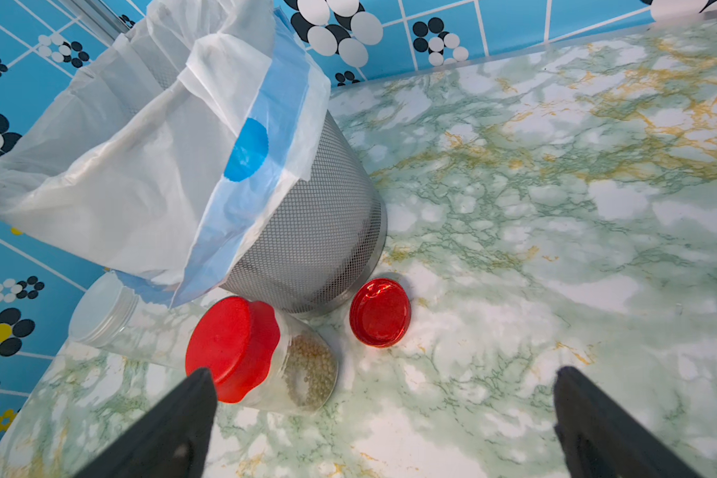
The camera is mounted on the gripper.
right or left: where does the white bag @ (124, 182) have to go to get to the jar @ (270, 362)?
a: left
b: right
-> b: right
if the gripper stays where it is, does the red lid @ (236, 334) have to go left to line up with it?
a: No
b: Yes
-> a: No
